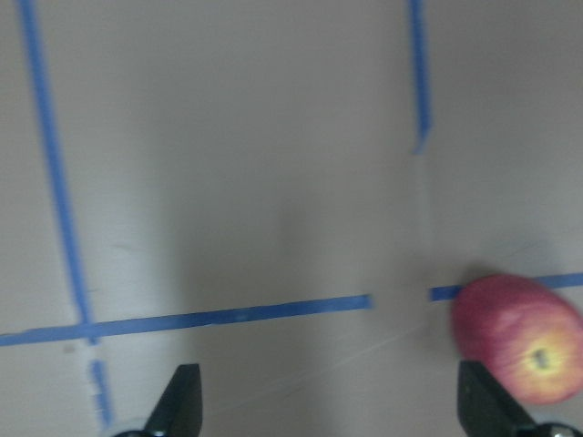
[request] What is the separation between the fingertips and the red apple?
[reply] 14.3 centimeters
